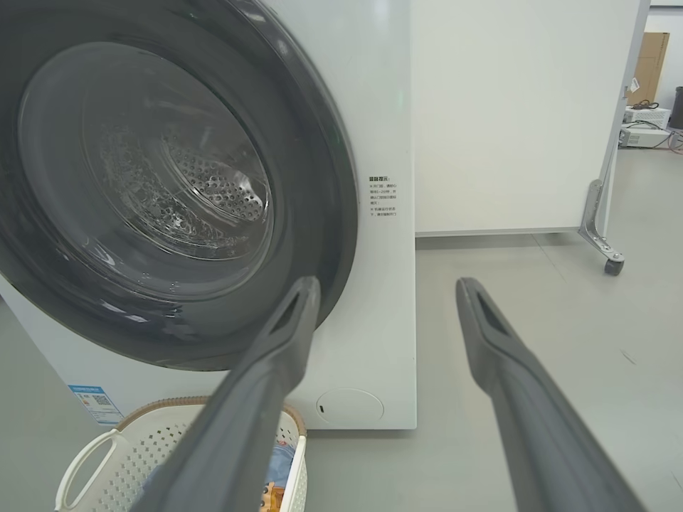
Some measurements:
the spot at column 179, row 419 further than 0.3 metres from cam
(yes/no)
Yes.

distance camera the castor at column 612, row 264
About 0.884 metres from the camera.

Depth reading at the spot at column 642, row 125?
I'd say 2.051 metres.

Tell me which of the spot at column 131, row 52 and the spot at column 565, row 208 sits nearer to the lens.
The spot at column 131, row 52.

